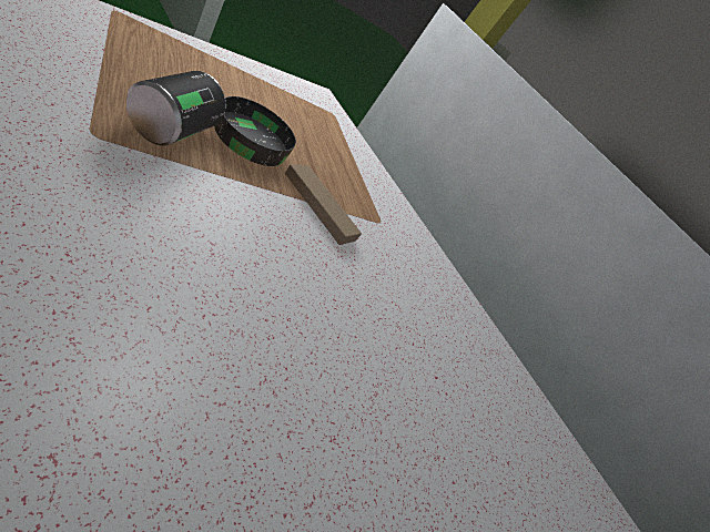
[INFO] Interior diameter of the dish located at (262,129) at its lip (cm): 12.3cm
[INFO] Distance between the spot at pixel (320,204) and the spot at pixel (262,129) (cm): 18.6cm
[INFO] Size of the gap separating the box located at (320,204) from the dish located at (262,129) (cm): 1.6cm
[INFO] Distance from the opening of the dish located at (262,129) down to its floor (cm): 2.8cm
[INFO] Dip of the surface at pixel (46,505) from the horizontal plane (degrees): 0°
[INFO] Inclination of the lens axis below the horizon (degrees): 34°
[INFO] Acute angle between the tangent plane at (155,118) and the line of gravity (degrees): 0°
